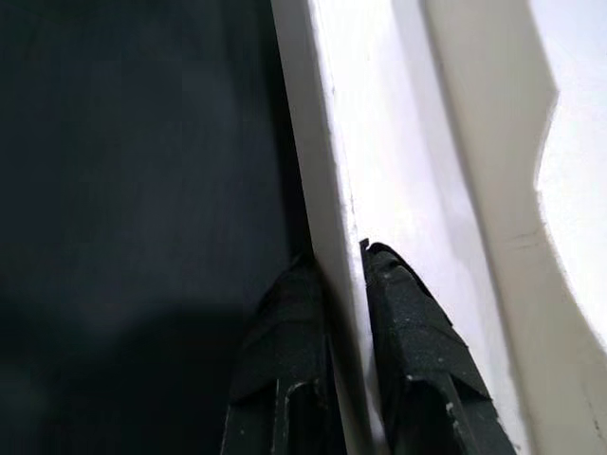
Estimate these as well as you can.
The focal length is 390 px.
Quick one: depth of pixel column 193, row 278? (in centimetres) 11.9 cm.
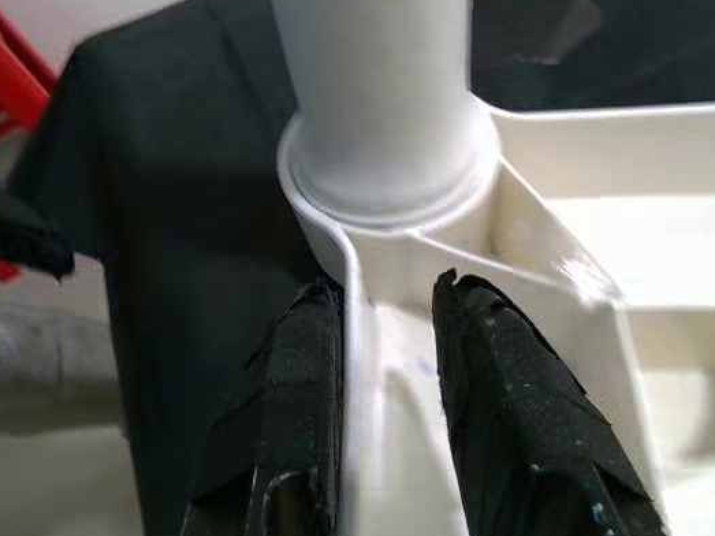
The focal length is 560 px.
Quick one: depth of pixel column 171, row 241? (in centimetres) 22.8 cm.
